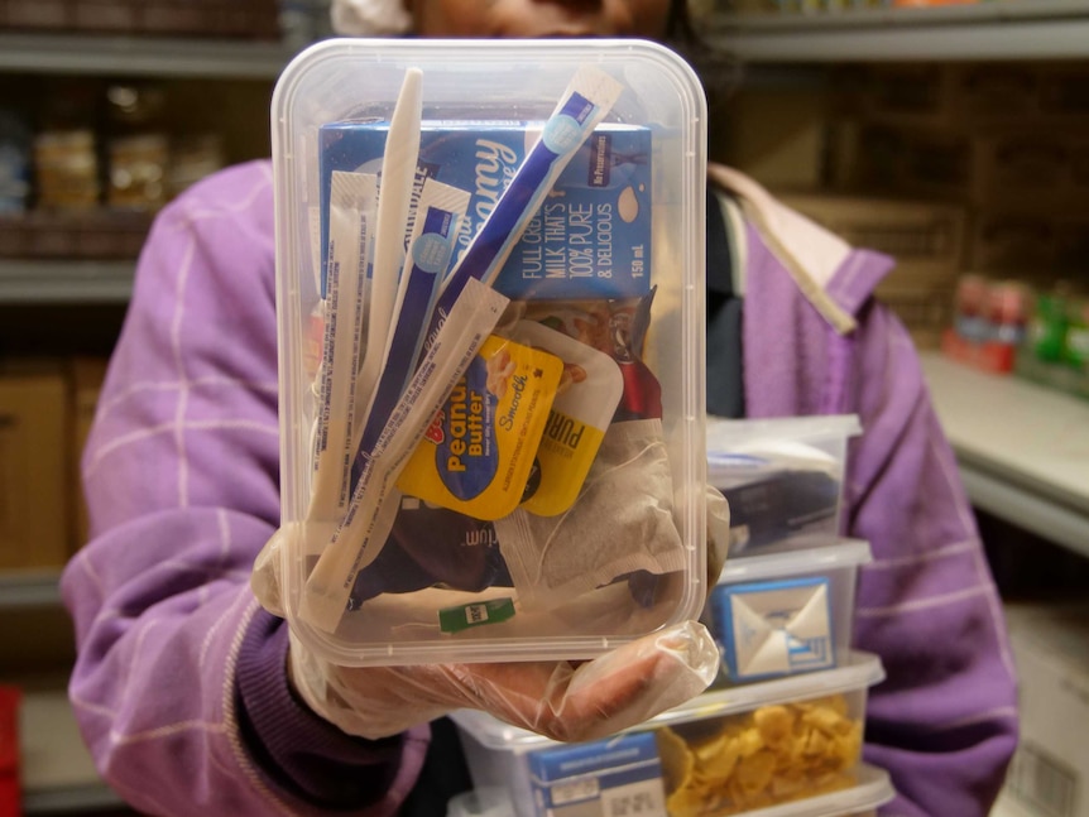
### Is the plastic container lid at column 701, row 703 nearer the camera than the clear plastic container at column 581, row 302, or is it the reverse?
the clear plastic container

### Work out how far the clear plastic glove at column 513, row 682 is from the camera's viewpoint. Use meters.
It's roughly 0.505 m from the lens.

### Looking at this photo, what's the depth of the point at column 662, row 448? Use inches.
19.1 in or so.

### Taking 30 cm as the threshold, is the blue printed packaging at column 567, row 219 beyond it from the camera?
yes

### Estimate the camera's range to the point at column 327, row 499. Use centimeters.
I'd estimate 46.9 cm.

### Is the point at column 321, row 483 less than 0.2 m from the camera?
no

